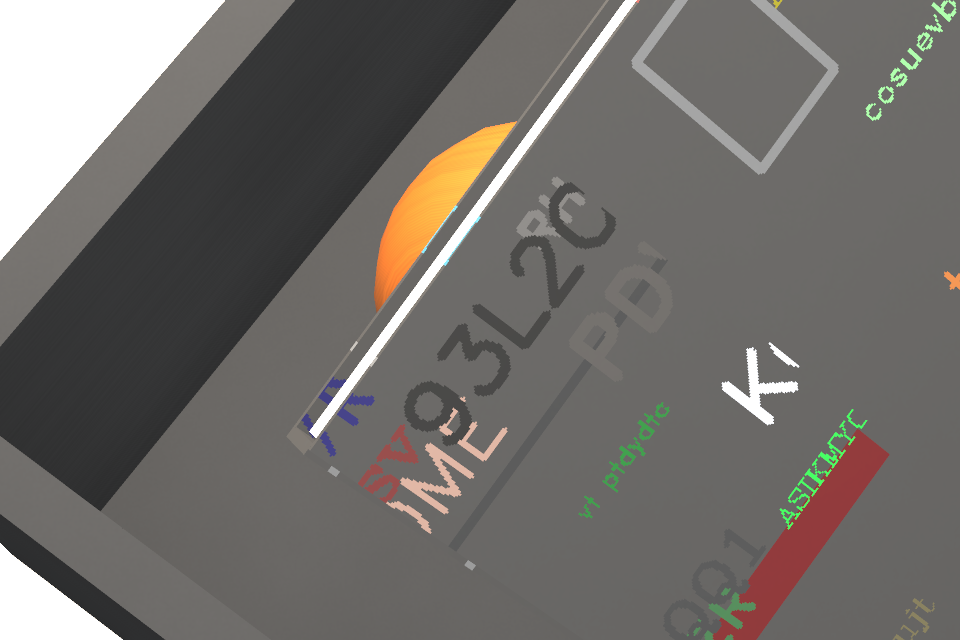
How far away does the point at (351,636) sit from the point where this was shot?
481 mm.
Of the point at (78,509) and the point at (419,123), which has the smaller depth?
The point at (78,509).
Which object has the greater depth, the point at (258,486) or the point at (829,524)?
The point at (258,486).
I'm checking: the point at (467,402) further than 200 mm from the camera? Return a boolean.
True
